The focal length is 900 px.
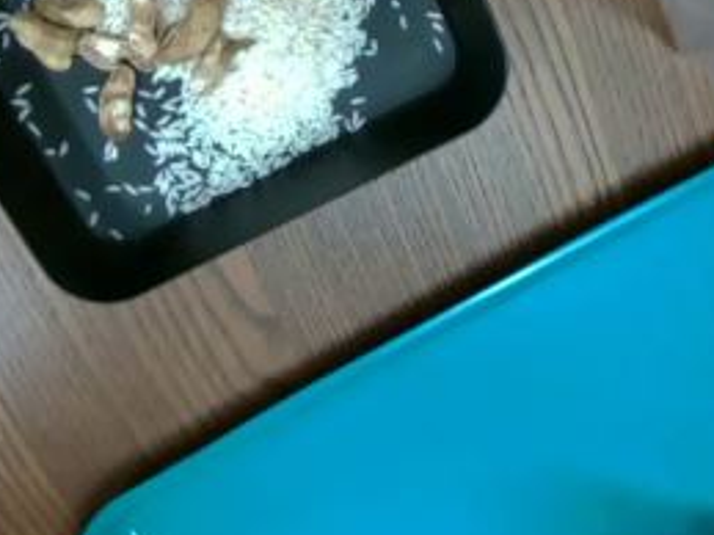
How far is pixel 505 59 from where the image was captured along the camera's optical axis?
0.326 metres

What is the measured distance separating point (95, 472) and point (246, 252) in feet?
0.397

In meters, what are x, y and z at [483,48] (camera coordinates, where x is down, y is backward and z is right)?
(-0.085, -0.341, 0.049)

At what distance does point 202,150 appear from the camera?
1.170ft

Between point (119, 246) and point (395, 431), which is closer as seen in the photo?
point (119, 246)

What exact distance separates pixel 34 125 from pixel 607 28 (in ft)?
0.761

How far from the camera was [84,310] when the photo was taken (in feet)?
1.238

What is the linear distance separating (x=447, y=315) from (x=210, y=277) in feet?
0.335

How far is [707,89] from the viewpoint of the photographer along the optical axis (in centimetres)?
37.6

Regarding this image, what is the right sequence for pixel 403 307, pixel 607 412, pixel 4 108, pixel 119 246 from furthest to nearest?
pixel 607 412 → pixel 403 307 → pixel 119 246 → pixel 4 108

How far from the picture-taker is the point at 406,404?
16.15 inches

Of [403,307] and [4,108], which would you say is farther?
[403,307]

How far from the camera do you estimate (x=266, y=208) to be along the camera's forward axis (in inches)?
14.14

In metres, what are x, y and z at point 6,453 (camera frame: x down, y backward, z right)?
(0.078, -0.397, -0.149)

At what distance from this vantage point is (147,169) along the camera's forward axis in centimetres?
35.7

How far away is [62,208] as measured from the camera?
0.356 meters

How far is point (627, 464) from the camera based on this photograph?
0.438 m

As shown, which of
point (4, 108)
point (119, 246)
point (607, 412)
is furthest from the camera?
point (607, 412)

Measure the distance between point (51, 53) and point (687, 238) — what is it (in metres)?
0.279

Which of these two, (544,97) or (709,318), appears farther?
(709,318)

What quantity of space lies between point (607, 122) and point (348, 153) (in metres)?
0.113

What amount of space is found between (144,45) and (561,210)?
18.6 centimetres

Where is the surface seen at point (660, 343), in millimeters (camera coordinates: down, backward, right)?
(35, -416, 142)
